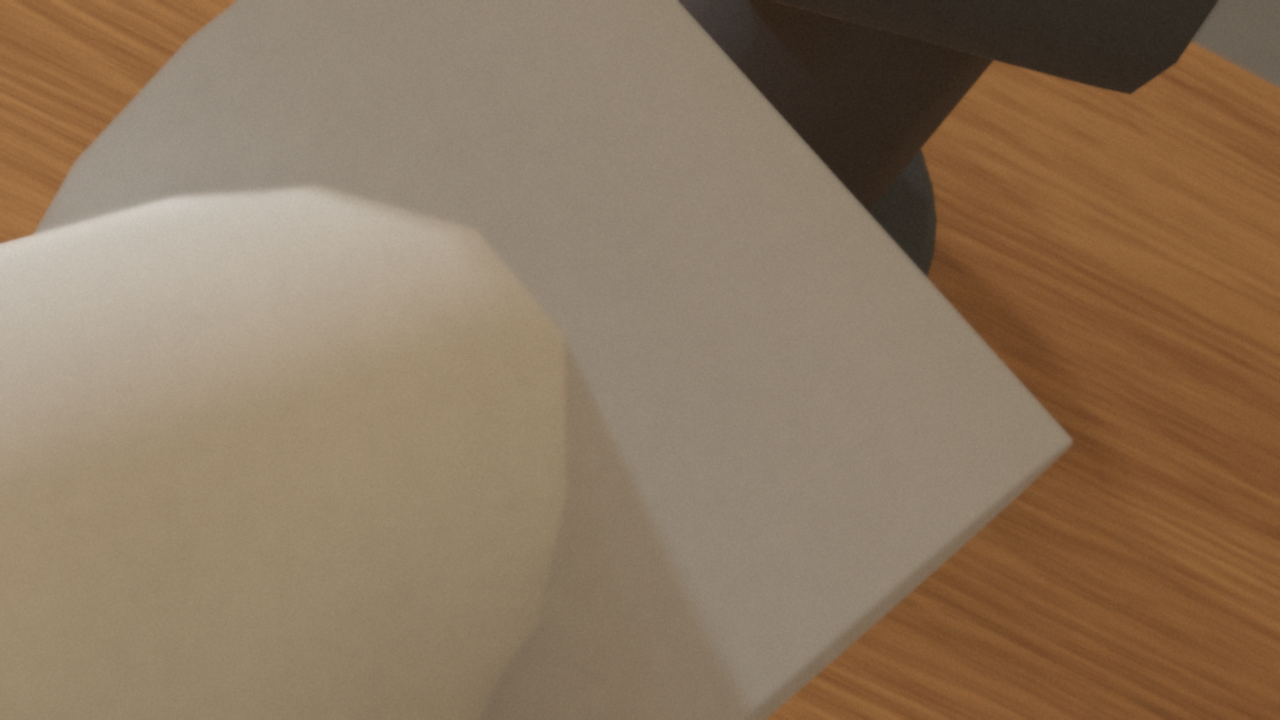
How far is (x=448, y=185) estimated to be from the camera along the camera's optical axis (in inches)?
8.18

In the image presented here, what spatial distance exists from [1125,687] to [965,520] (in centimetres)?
44.1

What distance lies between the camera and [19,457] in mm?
173

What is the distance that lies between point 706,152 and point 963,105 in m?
0.50

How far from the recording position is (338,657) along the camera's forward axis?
189mm

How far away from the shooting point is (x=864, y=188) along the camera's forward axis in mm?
582

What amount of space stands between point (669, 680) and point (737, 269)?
32 mm

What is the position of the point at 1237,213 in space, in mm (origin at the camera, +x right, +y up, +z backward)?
(156, 38, -719)

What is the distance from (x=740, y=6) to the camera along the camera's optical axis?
0.55m

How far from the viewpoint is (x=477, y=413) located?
19.8 centimetres

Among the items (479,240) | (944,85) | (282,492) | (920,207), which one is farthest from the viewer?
(920,207)

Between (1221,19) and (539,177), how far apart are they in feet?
5.53

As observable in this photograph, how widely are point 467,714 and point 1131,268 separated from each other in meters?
0.51

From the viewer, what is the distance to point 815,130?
56.0 cm

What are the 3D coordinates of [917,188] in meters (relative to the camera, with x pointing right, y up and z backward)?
(0.064, 0.040, -0.637)

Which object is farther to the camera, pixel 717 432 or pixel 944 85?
pixel 944 85

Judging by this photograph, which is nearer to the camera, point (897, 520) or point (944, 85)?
point (897, 520)

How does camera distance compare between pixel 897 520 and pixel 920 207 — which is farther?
pixel 920 207

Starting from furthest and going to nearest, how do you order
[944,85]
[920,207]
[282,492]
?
[920,207] → [944,85] → [282,492]

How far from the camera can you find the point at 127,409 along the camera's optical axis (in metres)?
0.18

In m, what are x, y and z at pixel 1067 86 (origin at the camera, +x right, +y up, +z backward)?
(0.112, 0.072, -0.719)

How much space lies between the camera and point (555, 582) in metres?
0.20

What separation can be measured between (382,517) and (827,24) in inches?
14.08
